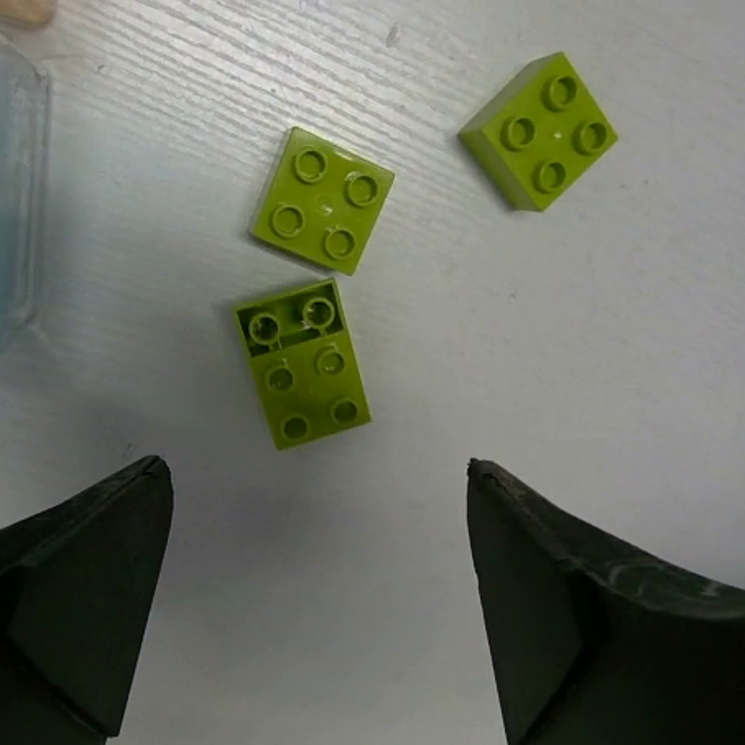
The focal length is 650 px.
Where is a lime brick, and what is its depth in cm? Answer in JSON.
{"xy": [295, 329], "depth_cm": 19.6}
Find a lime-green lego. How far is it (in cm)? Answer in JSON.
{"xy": [543, 130], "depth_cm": 18.6}
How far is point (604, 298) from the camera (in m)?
0.228
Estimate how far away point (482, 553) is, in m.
0.131
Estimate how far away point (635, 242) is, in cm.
22.4
